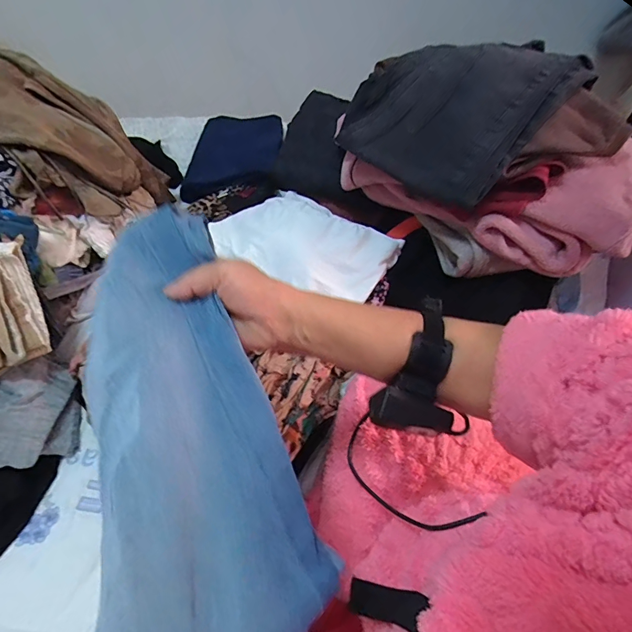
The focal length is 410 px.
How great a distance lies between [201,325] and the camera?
1.107 feet

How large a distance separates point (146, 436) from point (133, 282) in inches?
5.51

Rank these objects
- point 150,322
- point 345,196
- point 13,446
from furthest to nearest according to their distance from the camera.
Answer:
point 345,196 > point 13,446 > point 150,322

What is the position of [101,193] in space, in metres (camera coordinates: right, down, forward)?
(-0.379, -0.216, 0.721)

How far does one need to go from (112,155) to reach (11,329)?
0.344m

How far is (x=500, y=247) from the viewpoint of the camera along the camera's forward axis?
616 mm

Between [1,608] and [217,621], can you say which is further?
[1,608]

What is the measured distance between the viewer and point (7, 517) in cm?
57.8

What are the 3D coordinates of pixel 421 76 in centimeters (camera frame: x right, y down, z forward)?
(16.5, -37.6, 63.9)

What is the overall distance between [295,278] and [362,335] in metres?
0.333

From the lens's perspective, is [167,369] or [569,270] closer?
[167,369]

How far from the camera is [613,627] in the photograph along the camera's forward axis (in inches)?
7.53

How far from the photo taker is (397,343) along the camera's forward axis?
0.352 m

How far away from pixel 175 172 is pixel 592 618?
3.669ft

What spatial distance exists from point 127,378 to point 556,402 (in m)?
0.313

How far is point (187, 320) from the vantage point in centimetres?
33.9

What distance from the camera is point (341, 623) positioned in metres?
0.475

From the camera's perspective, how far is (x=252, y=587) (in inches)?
10.02

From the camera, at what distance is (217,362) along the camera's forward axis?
322 mm

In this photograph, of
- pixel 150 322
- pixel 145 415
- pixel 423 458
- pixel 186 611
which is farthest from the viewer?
pixel 423 458

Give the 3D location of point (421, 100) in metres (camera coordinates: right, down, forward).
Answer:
(0.158, -0.321, 0.609)

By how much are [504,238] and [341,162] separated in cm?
33.7
